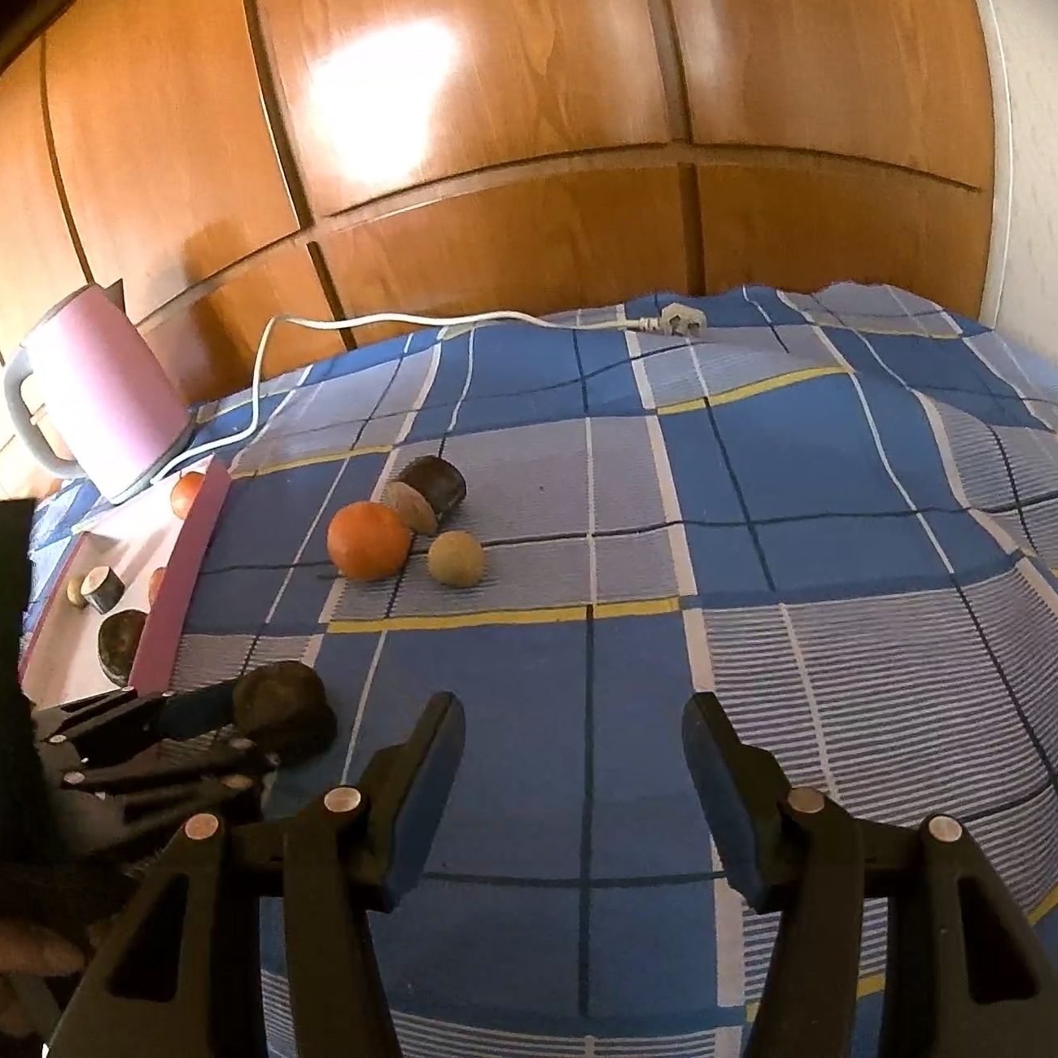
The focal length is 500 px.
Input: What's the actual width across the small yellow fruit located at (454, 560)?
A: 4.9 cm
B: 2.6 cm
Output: B
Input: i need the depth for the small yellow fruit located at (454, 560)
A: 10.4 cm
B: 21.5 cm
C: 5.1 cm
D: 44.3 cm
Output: B
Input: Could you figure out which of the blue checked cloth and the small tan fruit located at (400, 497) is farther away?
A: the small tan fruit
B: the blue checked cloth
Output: A
